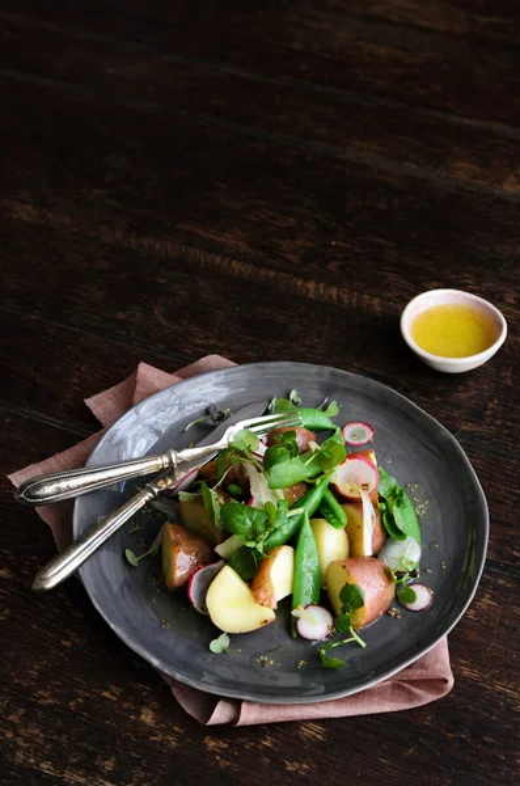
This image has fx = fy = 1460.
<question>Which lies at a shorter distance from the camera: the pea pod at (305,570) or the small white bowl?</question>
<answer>The pea pod</answer>
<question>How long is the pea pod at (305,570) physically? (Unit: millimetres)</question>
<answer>About 76 mm</answer>
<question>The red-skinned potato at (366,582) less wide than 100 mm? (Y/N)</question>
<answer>Y</answer>
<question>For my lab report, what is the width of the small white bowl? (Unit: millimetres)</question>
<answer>About 80 mm</answer>
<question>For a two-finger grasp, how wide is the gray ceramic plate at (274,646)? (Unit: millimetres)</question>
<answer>About 262 mm</answer>
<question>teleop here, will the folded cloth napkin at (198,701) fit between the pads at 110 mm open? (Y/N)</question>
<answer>N</answer>
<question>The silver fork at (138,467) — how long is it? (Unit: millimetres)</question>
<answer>About 187 mm</answer>
